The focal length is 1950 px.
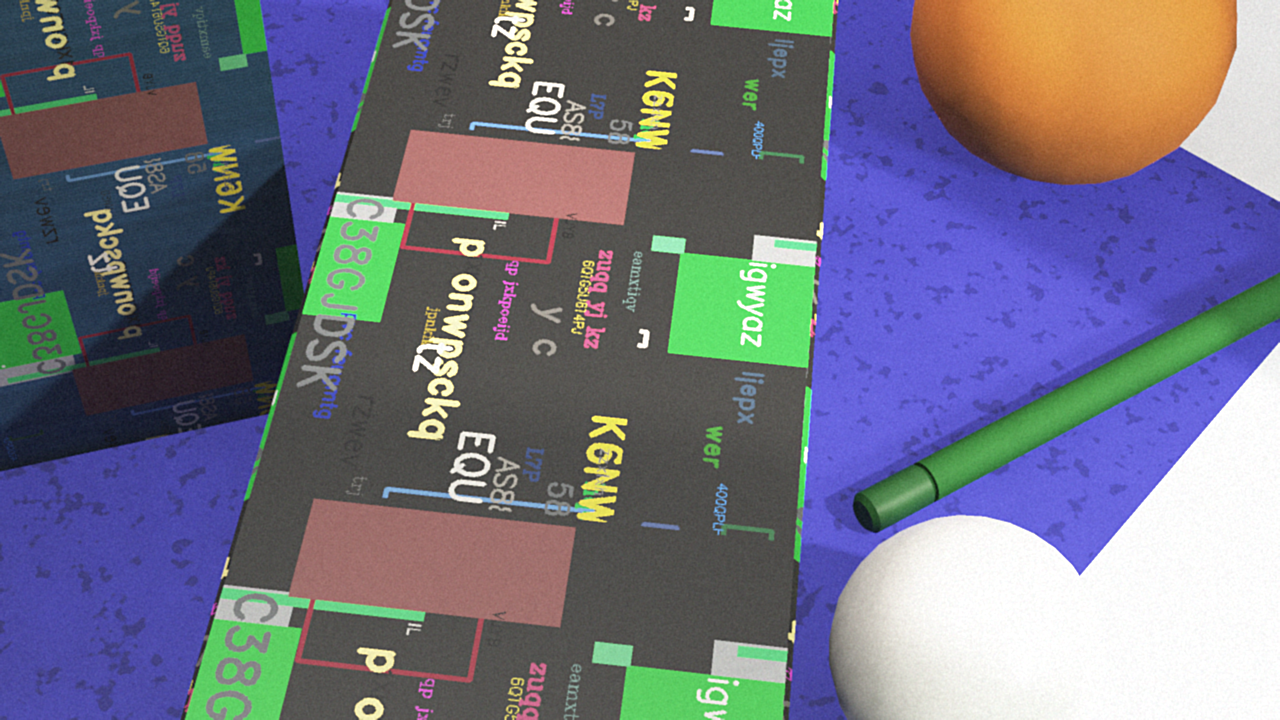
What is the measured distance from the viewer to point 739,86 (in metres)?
0.306

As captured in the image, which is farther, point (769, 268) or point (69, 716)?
point (69, 716)

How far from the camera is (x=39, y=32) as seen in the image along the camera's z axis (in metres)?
0.278

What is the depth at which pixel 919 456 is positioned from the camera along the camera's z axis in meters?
0.358

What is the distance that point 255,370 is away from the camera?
1.139 feet

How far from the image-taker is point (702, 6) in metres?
0.318

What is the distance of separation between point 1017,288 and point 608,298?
0.435 ft

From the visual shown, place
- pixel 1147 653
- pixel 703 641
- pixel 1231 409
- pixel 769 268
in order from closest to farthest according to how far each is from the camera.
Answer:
pixel 703 641, pixel 769 268, pixel 1147 653, pixel 1231 409

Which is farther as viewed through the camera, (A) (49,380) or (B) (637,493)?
(A) (49,380)

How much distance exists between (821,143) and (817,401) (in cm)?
7.8

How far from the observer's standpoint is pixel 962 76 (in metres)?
0.373

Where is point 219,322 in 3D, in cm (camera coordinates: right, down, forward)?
(-7.2, -0.6, 33.5)

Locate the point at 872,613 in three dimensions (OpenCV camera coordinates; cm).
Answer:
(3.5, 3.8, 29.5)

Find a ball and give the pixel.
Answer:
(966, 628)

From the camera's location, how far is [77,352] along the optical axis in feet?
1.083

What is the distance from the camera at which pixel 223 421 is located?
35.5 centimetres

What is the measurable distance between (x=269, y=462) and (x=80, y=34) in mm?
72

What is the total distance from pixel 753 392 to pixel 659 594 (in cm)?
3.5
